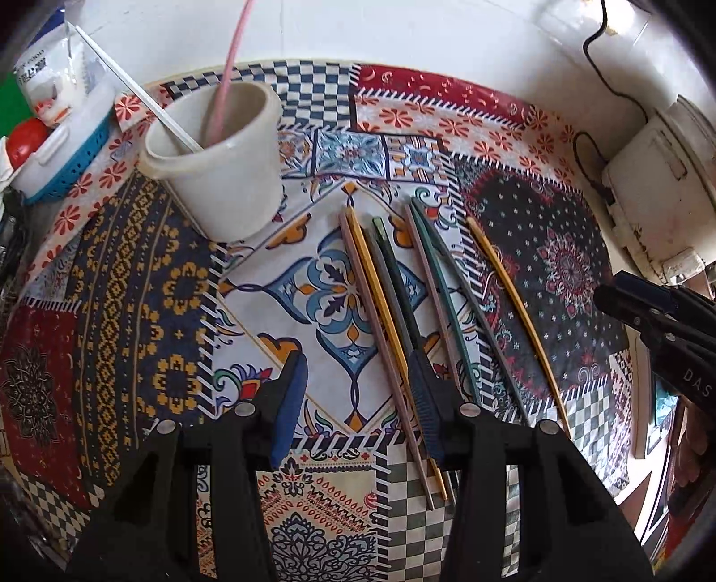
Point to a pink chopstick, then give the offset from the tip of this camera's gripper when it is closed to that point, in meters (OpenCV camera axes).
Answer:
[228, 76], offset (-0.088, -0.179, 0.000)

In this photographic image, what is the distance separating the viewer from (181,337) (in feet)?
0.552

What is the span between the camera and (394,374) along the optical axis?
0.179 metres

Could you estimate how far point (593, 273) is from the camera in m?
0.246

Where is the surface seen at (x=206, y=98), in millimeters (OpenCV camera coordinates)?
(-106, -131, 135)

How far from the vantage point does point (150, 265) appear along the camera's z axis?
0.181m

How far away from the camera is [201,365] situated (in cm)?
16.4

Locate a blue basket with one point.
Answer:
(67,165)

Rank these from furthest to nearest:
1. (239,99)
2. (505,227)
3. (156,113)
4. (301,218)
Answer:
(505,227), (301,218), (239,99), (156,113)

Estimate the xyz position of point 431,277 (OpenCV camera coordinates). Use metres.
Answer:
(0.055, -0.008, 0.204)

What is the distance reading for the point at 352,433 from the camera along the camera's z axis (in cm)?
16.5

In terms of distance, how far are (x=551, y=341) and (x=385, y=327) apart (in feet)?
0.534

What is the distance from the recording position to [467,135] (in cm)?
28.3

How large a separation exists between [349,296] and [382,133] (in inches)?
7.35

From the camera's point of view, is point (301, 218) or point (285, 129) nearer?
point (301, 218)

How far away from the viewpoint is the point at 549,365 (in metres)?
0.195

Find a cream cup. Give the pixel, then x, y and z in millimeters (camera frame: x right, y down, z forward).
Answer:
(223, 165), at (-71, -65, 123)

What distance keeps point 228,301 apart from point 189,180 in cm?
9.1

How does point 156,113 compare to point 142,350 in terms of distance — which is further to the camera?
point 142,350

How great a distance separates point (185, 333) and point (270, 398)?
5.15 inches
